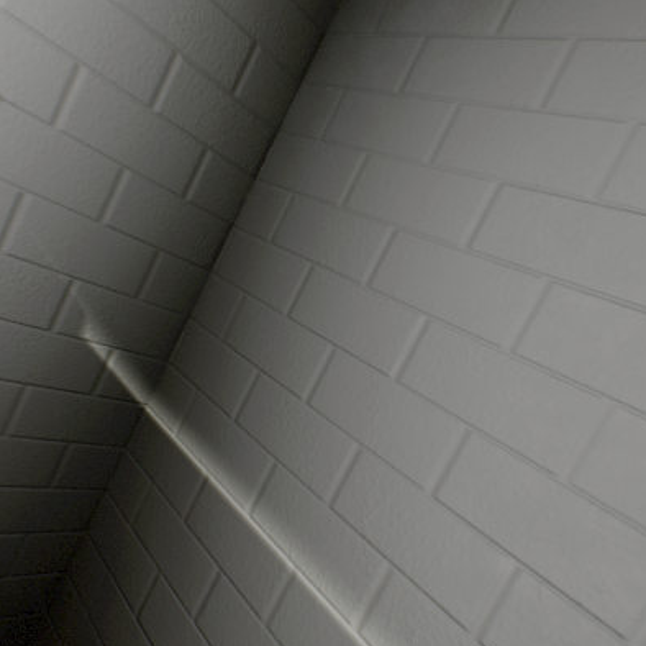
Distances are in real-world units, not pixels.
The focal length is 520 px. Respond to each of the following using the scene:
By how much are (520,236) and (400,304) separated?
0.30 meters

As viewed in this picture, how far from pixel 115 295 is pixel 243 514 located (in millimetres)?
729

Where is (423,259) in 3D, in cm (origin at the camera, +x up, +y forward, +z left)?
(15, 124, -23)

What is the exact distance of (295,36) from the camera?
162 centimetres

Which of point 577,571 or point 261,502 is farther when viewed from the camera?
point 261,502

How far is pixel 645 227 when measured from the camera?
3.22 ft

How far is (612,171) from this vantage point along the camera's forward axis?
104cm

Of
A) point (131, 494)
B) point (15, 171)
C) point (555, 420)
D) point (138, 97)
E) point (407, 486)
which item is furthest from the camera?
point (131, 494)

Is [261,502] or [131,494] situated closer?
[261,502]

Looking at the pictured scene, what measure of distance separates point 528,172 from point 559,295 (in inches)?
11.3

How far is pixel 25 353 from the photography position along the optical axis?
1408 mm

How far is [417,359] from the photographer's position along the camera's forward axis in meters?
1.18

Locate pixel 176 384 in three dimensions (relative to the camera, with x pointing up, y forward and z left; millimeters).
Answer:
(-202, 1682, 480)

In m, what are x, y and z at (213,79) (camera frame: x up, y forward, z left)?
(0.69, 1.49, 0.31)

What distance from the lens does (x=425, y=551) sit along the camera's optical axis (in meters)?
1.06

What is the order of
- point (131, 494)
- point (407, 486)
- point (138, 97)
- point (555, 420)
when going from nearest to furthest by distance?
point (555, 420), point (407, 486), point (138, 97), point (131, 494)

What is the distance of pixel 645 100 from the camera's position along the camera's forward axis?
1.04m

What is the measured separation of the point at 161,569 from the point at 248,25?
1587mm

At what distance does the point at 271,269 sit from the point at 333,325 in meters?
0.31

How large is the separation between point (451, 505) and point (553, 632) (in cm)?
26

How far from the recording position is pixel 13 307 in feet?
4.41

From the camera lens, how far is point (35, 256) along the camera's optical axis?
1.34 metres

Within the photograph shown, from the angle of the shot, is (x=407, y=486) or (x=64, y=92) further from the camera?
(x=64, y=92)
